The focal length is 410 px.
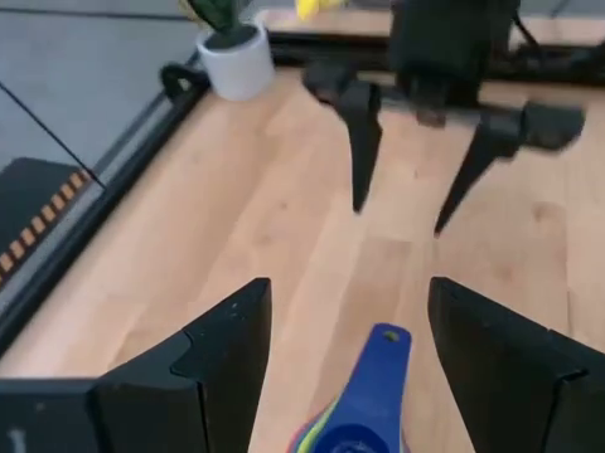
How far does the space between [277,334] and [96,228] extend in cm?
26.5

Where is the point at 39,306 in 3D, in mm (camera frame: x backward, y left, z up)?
(-432, 277, -84)

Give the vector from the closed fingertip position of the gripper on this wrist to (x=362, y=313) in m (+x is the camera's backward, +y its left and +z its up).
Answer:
(-0.263, -0.042, -0.060)

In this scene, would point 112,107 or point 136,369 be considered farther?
point 112,107

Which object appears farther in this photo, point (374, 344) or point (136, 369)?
point (374, 344)

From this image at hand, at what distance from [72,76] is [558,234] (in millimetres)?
2946

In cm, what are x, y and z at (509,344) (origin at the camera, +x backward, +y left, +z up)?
(-6.8, -3.5, -2.0)

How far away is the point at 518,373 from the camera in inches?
2.59

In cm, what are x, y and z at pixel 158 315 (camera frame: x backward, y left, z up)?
(-40.5, 14.2, -8.8)

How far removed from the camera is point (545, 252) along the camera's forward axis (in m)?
0.381

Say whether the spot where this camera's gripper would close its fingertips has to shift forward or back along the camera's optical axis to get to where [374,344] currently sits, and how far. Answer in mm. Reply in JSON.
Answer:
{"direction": "forward", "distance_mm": 181}

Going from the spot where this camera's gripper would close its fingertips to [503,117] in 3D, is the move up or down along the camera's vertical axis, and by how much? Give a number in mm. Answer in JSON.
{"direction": "up", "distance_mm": 88}

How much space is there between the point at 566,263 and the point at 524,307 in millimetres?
65

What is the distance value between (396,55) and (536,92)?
390 mm

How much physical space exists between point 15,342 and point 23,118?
246.7cm

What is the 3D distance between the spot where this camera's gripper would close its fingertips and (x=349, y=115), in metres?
0.198

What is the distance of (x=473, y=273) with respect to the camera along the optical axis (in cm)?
37.9

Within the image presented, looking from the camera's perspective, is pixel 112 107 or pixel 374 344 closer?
pixel 374 344

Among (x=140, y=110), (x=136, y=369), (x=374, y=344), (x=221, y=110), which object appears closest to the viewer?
(x=136, y=369)

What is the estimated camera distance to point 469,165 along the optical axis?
263 mm

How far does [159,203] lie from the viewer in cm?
50.1

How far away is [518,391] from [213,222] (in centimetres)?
42.7

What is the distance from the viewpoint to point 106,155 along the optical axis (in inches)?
79.80

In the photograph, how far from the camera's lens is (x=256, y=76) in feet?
1.952

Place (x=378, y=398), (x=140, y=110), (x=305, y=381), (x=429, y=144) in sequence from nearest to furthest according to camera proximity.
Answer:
(x=378, y=398), (x=305, y=381), (x=429, y=144), (x=140, y=110)

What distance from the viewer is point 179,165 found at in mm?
540

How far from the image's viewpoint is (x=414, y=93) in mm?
267
